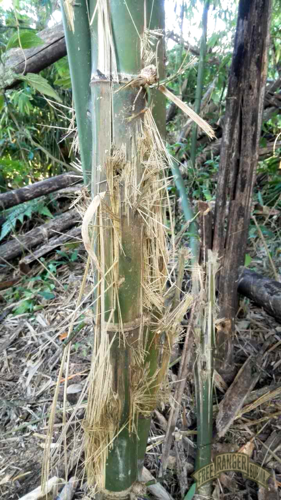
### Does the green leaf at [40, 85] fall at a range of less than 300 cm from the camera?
yes

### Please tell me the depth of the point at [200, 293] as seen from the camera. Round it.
167 cm

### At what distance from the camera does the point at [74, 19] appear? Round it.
106 cm

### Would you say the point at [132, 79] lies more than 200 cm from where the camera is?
no

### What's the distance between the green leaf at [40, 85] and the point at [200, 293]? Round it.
105 cm

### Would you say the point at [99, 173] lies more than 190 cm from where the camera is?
no

